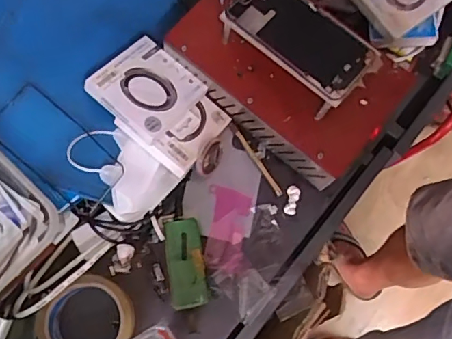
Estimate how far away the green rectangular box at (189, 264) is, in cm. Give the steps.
Endpoints: (179, 218), (191, 309)
Physical size ≈ 10.7 cm
Size in pixels = √((191 − 179)² + (309 − 218)²) = 92 px
Focal length ≈ 490 px
Distance from the camera = focal length × physical size / size in pixels = 490 × 10.7 / 92 = 57.0 cm
